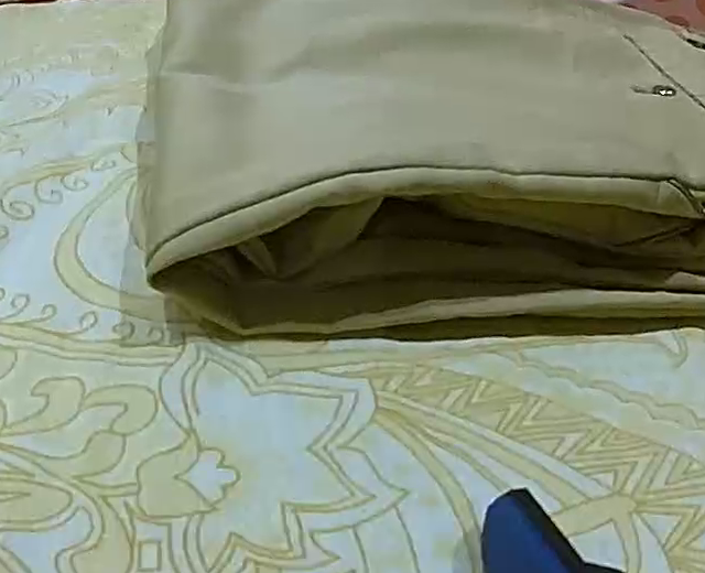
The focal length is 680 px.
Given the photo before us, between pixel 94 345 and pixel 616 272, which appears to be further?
pixel 616 272

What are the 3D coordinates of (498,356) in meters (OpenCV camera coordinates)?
(0.036, 0.016, 0.161)

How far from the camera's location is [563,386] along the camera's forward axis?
0.511 feet

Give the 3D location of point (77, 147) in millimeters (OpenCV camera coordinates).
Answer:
(-92, -49, 214)

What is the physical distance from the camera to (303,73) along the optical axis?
23.0 centimetres

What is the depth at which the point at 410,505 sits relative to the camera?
0.12m

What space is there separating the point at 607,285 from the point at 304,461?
3.99 inches

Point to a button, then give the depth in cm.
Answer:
(662, 92), 28.1 cm

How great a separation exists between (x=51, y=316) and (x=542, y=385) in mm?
117

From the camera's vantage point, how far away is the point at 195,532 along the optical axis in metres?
0.11

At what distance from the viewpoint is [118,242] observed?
0.17m

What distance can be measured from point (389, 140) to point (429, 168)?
0.78 inches

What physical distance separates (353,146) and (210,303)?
5.2 cm

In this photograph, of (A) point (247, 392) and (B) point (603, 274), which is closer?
(A) point (247, 392)

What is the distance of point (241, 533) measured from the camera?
0.370ft

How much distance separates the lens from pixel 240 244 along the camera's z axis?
0.15 metres

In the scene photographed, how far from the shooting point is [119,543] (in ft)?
0.35

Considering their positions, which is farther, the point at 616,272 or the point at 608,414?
the point at 616,272
